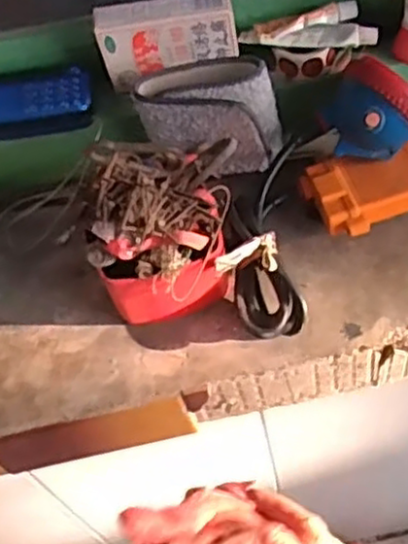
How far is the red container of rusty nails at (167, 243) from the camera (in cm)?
52.1
